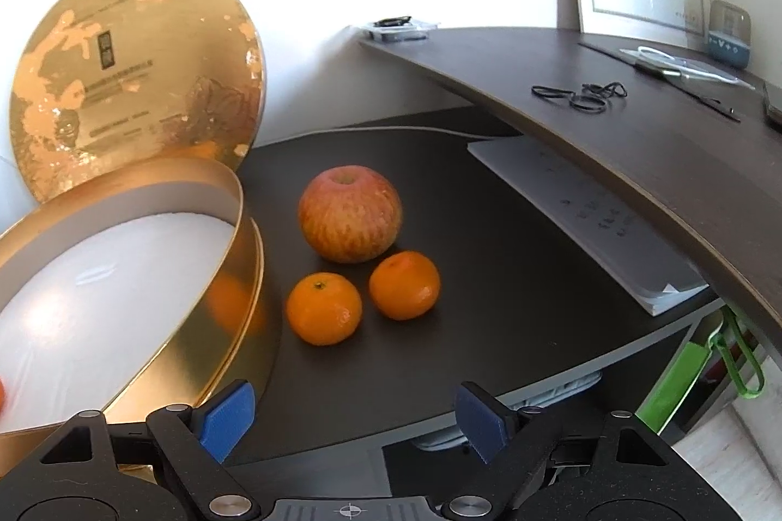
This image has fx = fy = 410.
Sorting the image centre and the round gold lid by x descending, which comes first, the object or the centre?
the centre
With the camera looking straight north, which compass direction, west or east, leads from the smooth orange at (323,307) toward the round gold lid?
west
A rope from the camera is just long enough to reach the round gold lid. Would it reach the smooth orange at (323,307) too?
yes
